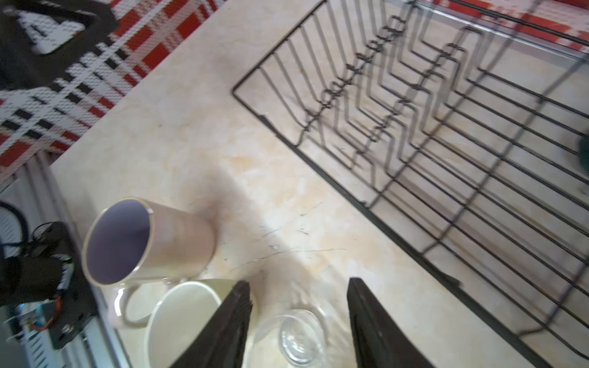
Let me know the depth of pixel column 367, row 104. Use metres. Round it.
0.34
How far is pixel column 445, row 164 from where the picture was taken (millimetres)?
285
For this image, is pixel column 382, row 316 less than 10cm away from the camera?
Yes.
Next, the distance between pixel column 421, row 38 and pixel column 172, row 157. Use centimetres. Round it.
49
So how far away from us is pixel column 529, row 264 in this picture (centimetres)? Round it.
23
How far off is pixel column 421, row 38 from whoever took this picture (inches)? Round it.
14
